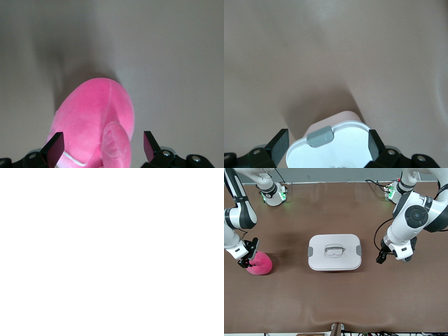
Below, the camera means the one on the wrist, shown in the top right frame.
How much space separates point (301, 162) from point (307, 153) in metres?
0.031

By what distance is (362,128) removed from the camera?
31.3 centimetres

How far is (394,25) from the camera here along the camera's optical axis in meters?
0.406

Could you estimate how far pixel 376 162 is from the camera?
8.6 cm

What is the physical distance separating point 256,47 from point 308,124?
0.305 m

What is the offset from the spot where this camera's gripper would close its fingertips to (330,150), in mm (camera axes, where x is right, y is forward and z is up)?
(-5, 163, -94)

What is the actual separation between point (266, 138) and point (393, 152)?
19.99 inches

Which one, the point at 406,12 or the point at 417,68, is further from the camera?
the point at 417,68

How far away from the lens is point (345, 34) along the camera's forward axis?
0.414 meters

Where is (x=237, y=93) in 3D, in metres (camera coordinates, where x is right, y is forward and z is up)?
(-0.339, 0.456, -0.026)

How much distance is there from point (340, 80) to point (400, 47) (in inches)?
8.51

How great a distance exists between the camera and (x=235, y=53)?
1.409ft

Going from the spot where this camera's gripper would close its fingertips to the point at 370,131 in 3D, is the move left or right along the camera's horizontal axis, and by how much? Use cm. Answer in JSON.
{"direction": "right", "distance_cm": 4.5}

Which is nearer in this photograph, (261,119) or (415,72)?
(415,72)

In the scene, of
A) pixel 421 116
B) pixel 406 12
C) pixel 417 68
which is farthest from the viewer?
pixel 421 116

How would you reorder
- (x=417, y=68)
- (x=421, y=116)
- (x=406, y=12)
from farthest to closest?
1. (x=421, y=116)
2. (x=417, y=68)
3. (x=406, y=12)

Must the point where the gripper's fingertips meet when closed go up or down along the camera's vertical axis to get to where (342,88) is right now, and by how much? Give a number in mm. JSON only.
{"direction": "up", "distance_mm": 52}

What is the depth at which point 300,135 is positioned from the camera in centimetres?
48.3

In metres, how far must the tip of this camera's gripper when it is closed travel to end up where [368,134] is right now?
0.049

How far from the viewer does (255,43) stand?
423mm

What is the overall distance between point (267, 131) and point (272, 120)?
1.98 inches

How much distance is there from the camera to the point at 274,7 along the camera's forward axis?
40.1cm

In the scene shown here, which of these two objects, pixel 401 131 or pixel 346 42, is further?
pixel 401 131

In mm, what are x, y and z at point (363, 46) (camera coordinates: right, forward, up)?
(82, 419, 121)

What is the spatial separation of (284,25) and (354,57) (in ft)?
0.772

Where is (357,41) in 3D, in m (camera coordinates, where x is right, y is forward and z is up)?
(0.062, 0.417, 0.135)

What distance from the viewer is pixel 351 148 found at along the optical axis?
1.066 feet
